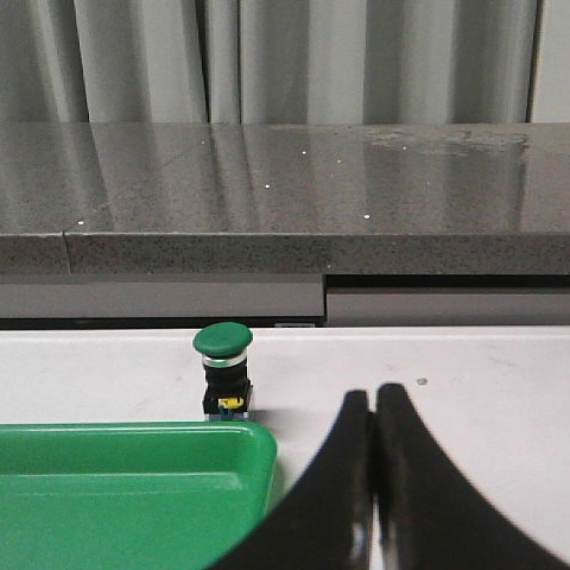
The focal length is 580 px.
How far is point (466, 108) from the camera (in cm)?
109.4
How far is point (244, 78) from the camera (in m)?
1.051
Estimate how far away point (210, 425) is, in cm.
38.7
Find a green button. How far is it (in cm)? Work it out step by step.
Pixel: (221, 339)
Edges: (193, 343), (252, 336)
Apparent size = √((252 - 193)² + (343 - 336)²) = 59 px
True size ≈ 3.8 cm
Depth = focal length · true size / apparent size = 580 · 3.8 / 59 = 37.4 cm
